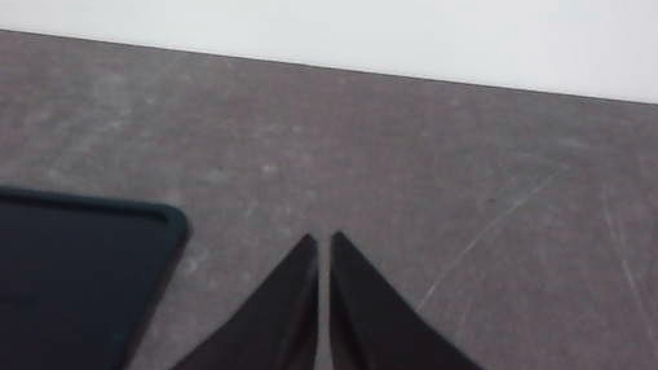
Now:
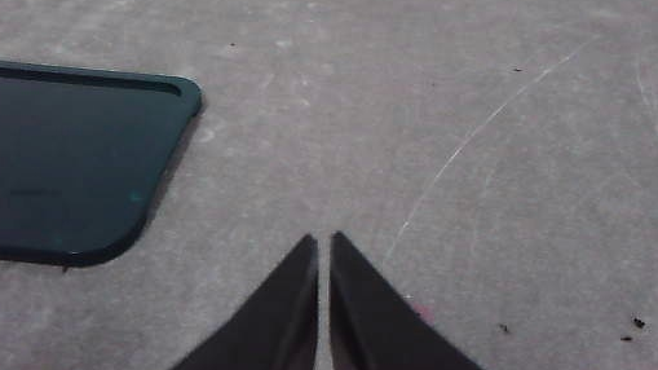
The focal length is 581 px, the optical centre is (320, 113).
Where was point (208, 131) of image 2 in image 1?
[192, 262]
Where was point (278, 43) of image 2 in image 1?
[263, 168]
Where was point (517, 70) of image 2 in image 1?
[491, 201]
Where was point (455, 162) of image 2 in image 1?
[431, 298]
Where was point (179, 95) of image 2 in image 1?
[165, 223]
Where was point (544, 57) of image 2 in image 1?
[517, 187]
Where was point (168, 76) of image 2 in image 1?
[155, 204]
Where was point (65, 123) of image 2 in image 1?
[52, 253]
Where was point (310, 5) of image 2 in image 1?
[296, 129]
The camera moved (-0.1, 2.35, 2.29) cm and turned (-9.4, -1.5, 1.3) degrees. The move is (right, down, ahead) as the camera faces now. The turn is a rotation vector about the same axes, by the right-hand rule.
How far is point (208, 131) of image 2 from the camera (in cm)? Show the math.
In image 1: (192, 262)
Lens distortion: small
With the camera's turn undone = (192, 262) rotated by (9.4, 1.5, -1.3) degrees = (213, 166)
Shift in y = 166 - 131 = 35 px
Pixels from centre = 166 - 113 = 53 px
Depth = (focal length × move down - pixels from centre × move ahead) / shift = (581 × 2.35 - 53 × 2.29) / 35 = (1365.35 - 121.37) / 35 = 1243.98 / 35 = 35.5 cm
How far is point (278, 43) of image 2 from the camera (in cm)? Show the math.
In image 1: (263, 168)
Lens distortion: small
With the camera's turn undone = (263, 168) rotated by (9.4, 1.5, -1.3) degrees = (279, 74)
Shift in y = 74 - 43 = 31 px
Pixels from centre = 74 - 113 = -39 px
Depth = (focal length × move down - pixels from centre × move ahead) / shift = (581 × 2.35 - (-39) × 2.29) / 31 = (1365.35 - (-89.31)) / 31 = 1454.66 / 31 = 46.9 cm
